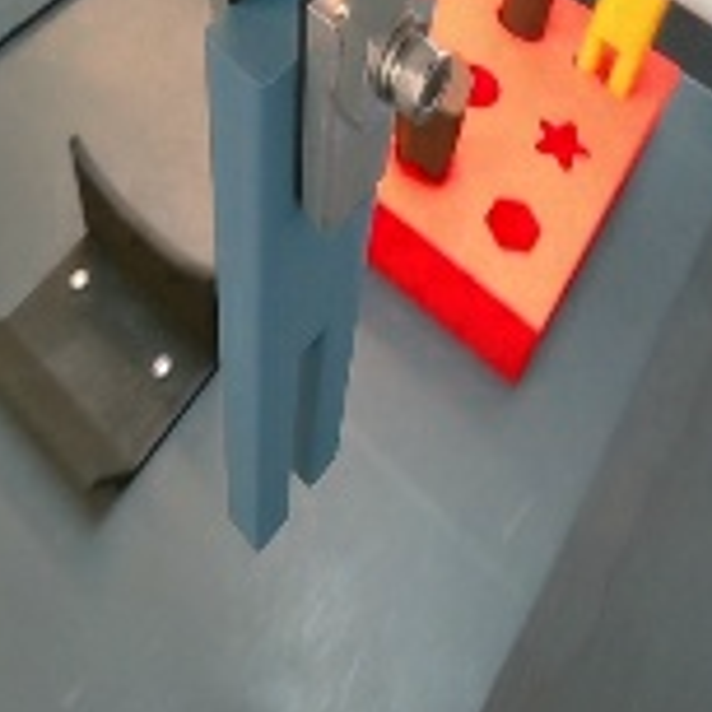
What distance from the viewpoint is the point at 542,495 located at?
0.453 metres

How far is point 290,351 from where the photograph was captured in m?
0.188

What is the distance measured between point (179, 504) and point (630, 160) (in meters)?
0.342

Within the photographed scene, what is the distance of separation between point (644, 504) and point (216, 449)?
0.790 ft

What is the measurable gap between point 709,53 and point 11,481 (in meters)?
0.582

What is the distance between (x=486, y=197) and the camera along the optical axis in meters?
0.476

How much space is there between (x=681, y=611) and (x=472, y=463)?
128mm

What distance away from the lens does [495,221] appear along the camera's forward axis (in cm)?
47.5

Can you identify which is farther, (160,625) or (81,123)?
(81,123)

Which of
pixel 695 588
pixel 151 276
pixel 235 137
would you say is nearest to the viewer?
pixel 235 137

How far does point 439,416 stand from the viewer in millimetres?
465

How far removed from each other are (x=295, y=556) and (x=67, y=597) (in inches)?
4.98

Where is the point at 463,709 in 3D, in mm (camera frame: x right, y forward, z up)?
(54, 398, -138)

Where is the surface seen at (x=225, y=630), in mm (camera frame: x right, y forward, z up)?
(-71, 394, -111)

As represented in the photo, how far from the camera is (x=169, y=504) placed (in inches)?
16.42

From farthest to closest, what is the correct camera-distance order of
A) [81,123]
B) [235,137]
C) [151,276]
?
1. [81,123]
2. [151,276]
3. [235,137]

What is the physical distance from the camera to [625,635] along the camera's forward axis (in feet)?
1.228

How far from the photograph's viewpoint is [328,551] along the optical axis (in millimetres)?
420

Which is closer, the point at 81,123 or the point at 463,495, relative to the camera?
the point at 463,495

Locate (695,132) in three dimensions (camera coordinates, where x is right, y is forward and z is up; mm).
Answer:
(267, 600, 134)

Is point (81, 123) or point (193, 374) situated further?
point (81, 123)

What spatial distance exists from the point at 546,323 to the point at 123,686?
0.289m

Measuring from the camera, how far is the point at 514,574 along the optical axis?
16.99 inches
